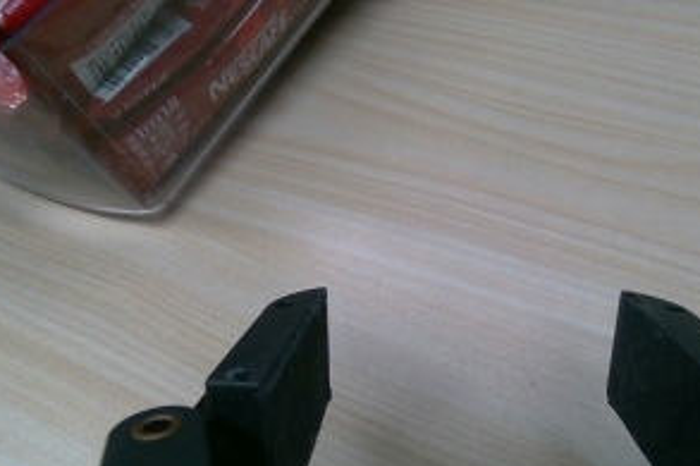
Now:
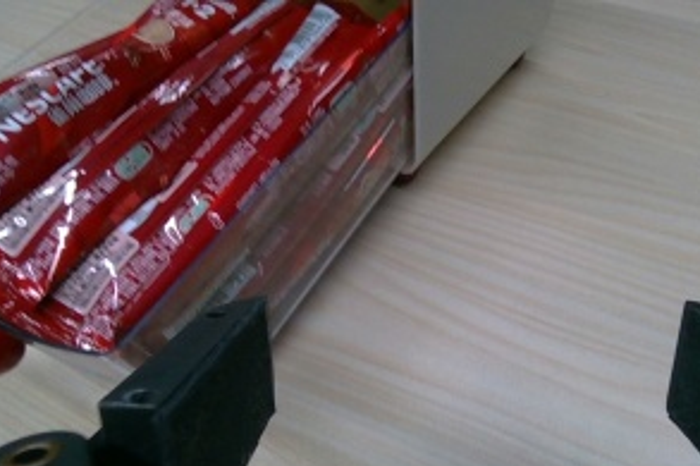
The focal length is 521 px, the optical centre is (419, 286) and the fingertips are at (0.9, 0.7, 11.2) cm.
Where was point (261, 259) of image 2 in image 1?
[194, 10]
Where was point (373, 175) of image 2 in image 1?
out of view
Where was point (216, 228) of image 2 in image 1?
out of view
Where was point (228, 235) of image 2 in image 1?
out of view
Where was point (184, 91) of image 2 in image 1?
out of view
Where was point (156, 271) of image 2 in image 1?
out of view
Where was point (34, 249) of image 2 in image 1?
out of view
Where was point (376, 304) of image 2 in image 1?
[341, 103]
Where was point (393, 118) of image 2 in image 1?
out of view
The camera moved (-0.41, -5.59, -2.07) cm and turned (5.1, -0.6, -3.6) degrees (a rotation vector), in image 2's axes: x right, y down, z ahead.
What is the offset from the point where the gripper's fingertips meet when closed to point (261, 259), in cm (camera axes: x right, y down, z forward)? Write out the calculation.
In image 1: (194, 10)
Lens distortion: small
With the camera's turn undone = (194, 10) rotated by (-5.1, 0.6, 3.6) degrees = (225, 55)
Parallax in y = 55 - 259 = -204 px
Pixels from centre = 55 - 286 = -231 px
Depth = (focal length · move down - pixels from centre · move ahead) / parallax = (521 · (-5.59) - (-231) · (-2.07)) / (-204) = (-2912.39 - 478.17) / (-204) = -3390.56 / (-204) = 16.6 cm
Right of the camera = (x - centre x) · depth / focal length = (261 - 419) · 16.6 / 521 = -5.0 cm
Down from the camera = (y - centre y) · depth / focal length = (259 - 286) · 16.6 / 521 = -0.9 cm
From the fingertips = (right, down, depth) - fingertips = (-5.0, -0.9, 16.6) - (0.9, 0.7, 11.2) = (-5.9, -1.6, 5.4) cm
If I closed now, would that point be between the fingertips? no
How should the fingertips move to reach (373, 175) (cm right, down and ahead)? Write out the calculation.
In image 1: out of view, so can't triangulate
Depth ≈ 20.2 cm
Right of the camera = (x - centre x) · depth / focal length = (373 - 419) · 20.2 / 521 = -1.8 cm
Down from the camera = (y - centre y) · depth / focal length = (175 - 286) · 20.2 / 521 = -4.3 cm
From the fingertips = (right, down, depth) - fingertips = (-1.8, -4.3, 20.2) - (0.9, 0.7, 11.2) = (-2.7, -5.0, 9.0) cm
If I closed now, would that point be between the fingertips? no
